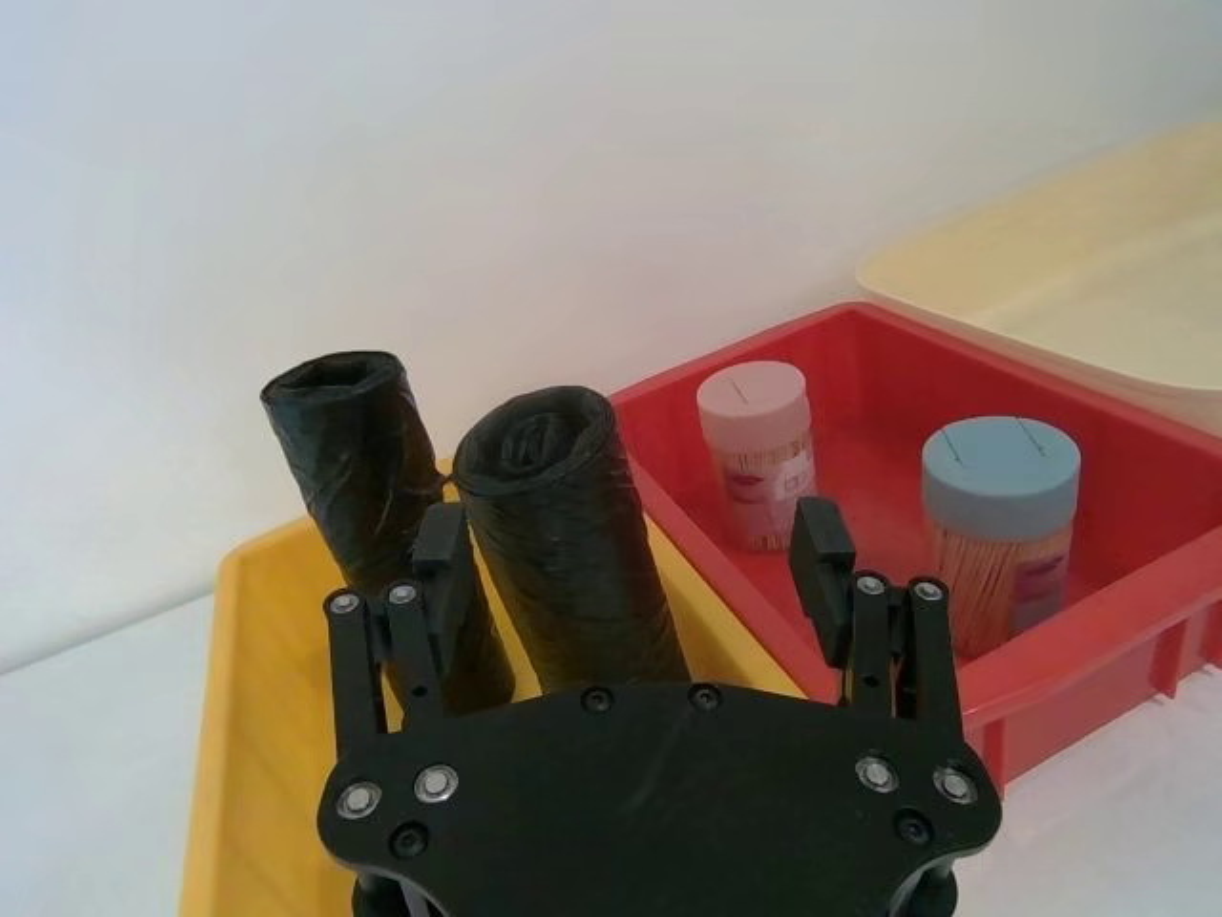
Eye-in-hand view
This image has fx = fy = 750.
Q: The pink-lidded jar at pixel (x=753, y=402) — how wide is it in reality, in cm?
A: 4.6 cm
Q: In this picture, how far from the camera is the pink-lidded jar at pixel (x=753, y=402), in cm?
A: 35.1 cm
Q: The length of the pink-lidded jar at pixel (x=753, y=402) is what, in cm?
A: 9.6 cm
